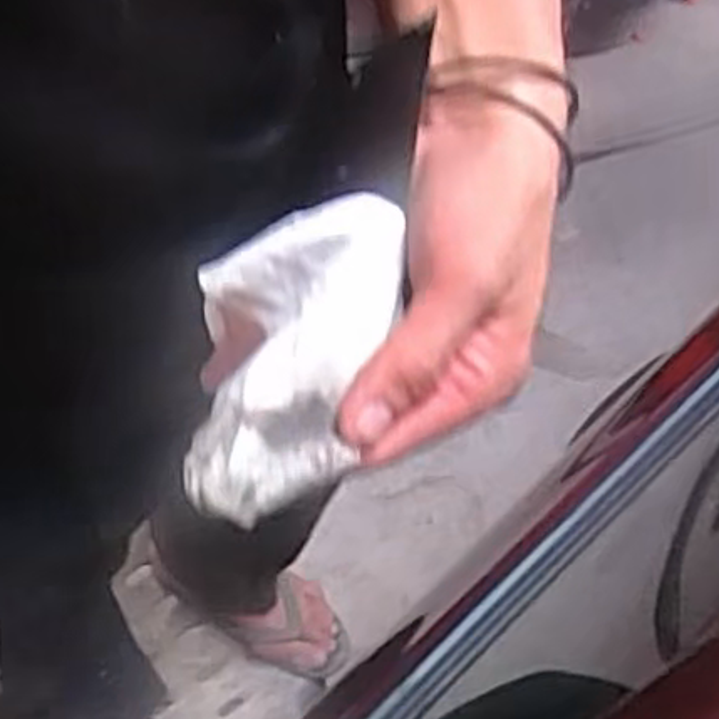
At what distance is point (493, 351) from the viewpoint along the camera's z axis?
382mm

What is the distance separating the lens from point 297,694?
126.1cm

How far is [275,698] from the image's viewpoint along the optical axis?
1.255 metres

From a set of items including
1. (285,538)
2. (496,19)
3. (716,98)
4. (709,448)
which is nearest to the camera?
(496,19)

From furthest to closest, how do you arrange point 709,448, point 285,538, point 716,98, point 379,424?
1. point 716,98
2. point 285,538
3. point 709,448
4. point 379,424

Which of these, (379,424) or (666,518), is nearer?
(379,424)

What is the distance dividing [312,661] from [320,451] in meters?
0.959

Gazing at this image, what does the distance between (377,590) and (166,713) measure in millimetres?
618

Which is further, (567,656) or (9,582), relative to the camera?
(567,656)

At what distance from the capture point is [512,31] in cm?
40.7

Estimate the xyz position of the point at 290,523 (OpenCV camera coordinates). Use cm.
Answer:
(-7.1, 17.0, 113.4)

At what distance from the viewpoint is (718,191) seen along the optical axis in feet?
7.189

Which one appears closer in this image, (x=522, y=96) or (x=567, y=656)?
(x=522, y=96)

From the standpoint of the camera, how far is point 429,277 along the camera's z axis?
1.206ft

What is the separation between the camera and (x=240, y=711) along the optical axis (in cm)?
124.3

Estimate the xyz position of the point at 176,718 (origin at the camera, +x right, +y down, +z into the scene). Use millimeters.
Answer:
(-210, 414, 1242)

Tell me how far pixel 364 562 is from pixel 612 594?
86.6cm

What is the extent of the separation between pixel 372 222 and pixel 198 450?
101 mm

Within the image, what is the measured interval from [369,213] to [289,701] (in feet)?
3.202

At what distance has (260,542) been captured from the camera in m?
1.137

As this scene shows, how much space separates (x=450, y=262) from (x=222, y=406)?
91 mm

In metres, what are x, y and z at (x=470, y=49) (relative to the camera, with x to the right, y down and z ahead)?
(0.039, -0.110, 0.406)

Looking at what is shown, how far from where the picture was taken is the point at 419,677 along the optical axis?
0.710 m
